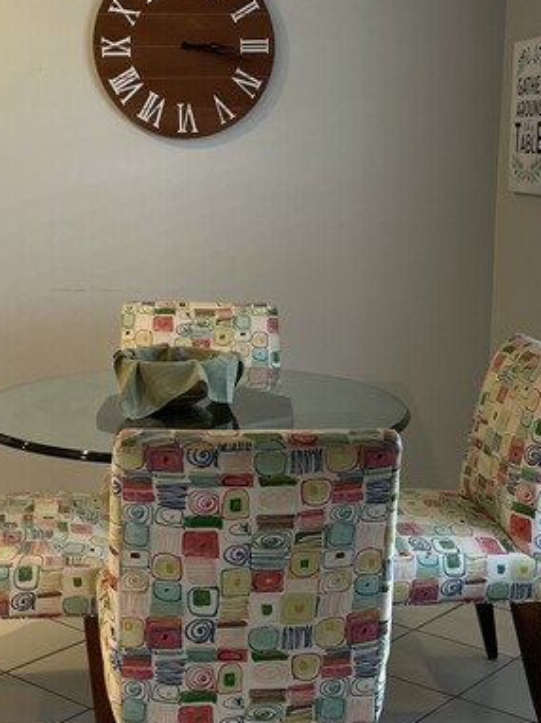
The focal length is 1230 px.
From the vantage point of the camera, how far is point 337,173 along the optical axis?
13.5 feet

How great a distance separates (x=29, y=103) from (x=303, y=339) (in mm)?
1199

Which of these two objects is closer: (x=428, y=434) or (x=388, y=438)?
(x=388, y=438)

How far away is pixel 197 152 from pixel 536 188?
3.62ft

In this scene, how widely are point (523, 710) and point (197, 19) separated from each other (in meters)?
2.33

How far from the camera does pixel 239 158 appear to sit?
406 centimetres

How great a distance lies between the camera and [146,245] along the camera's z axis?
13.3 feet

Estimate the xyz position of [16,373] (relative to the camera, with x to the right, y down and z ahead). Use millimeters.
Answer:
(-849, 41, 4080)

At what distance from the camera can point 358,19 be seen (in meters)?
4.05

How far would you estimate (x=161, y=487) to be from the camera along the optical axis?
77.1 inches

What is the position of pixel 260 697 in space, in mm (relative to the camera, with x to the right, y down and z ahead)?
(-18, 575, 2109)

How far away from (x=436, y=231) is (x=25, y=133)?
55.6 inches

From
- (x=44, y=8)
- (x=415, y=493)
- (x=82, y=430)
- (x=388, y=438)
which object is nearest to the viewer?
(x=388, y=438)

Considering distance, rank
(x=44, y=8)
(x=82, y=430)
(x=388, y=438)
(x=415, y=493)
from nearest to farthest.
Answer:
(x=388, y=438) → (x=82, y=430) → (x=415, y=493) → (x=44, y=8)

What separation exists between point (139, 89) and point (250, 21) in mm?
426

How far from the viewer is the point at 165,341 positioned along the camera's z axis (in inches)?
141

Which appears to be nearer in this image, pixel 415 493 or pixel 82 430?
pixel 82 430

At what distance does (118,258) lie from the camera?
4.06 meters

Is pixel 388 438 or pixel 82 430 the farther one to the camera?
pixel 82 430

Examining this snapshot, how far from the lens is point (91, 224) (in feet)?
13.2

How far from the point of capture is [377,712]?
2152mm

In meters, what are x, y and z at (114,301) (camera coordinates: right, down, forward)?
(-0.52, -0.20, 4.08)

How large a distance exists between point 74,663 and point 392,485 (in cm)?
152
